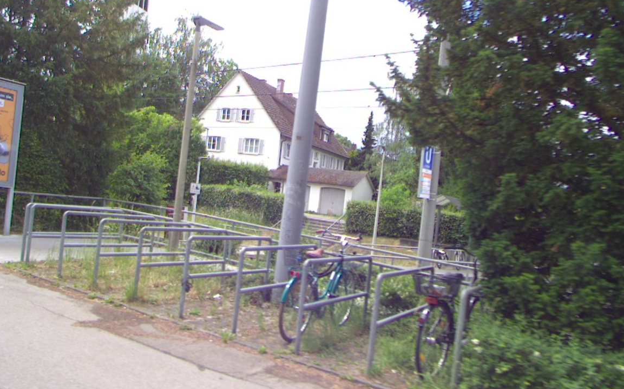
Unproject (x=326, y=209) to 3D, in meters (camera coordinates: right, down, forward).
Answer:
(1.11, 1.24, 44.52)

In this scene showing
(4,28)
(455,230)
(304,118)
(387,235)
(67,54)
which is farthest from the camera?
(387,235)

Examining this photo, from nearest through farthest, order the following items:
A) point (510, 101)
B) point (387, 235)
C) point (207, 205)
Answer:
1. point (510, 101)
2. point (387, 235)
3. point (207, 205)

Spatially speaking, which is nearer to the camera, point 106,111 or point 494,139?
point 494,139

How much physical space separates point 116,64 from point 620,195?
37.1 ft

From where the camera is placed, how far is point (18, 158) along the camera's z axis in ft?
35.1

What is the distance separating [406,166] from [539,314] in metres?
47.2

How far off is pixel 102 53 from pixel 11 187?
136 inches

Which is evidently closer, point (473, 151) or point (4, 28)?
point (473, 151)

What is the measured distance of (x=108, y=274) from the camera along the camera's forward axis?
7.07 m

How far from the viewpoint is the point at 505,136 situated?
4.95 meters

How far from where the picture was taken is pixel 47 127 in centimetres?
1111

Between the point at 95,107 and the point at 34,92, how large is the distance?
1.30 metres

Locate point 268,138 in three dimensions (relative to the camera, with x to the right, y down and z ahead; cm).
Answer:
(-401, -489, 4855)

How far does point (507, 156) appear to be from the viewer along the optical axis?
4.99m

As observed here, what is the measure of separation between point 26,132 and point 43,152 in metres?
0.54

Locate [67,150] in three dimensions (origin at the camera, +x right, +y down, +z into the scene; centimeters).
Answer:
(-550, -95, 1165)

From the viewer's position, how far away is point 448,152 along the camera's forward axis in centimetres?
536

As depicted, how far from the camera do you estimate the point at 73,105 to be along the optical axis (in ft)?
36.9

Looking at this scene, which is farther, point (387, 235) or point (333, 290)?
point (387, 235)

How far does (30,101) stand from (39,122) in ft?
1.65

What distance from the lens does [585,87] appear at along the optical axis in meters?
4.83

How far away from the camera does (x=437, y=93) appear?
15.8 ft
